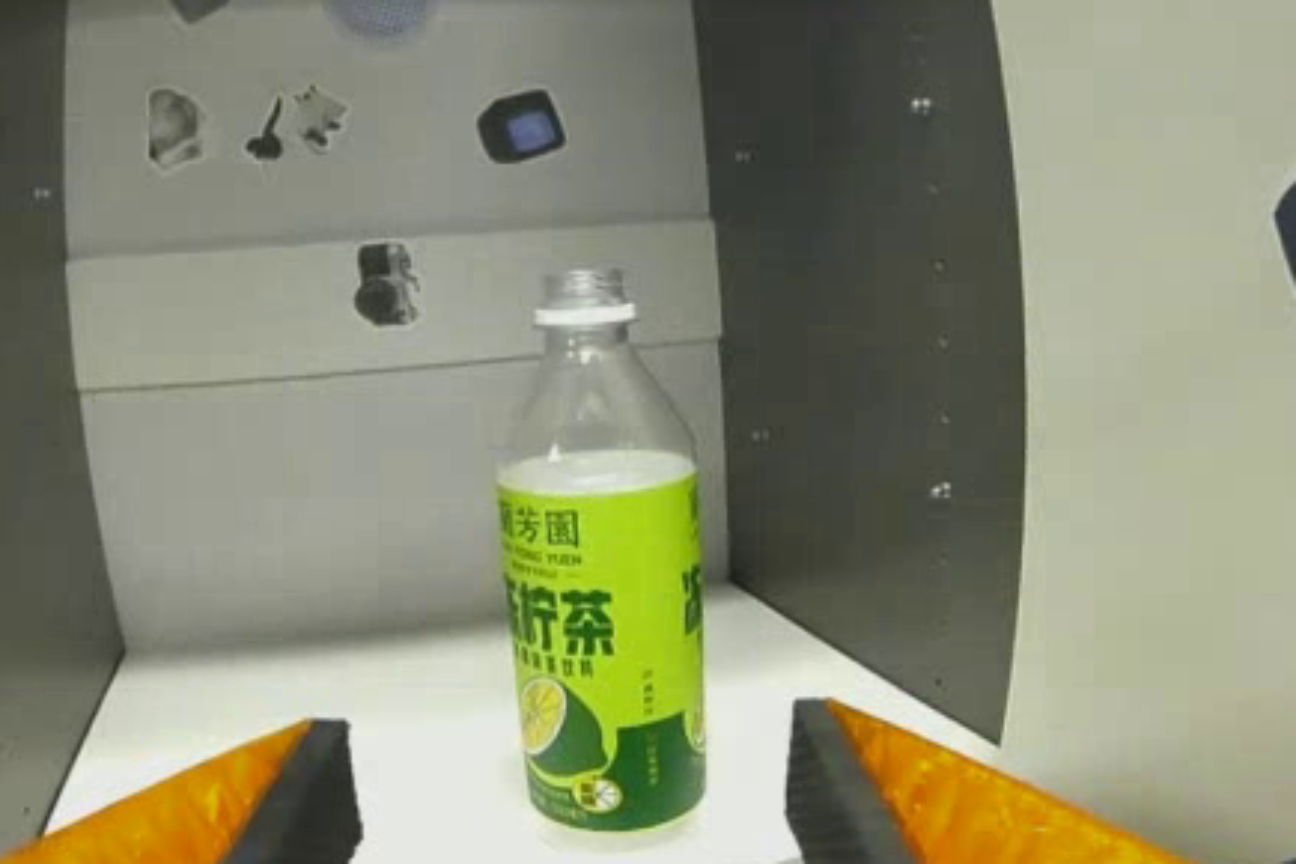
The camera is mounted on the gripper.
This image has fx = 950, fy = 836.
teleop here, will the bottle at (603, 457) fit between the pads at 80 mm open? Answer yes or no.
yes
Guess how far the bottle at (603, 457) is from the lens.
26.1 cm
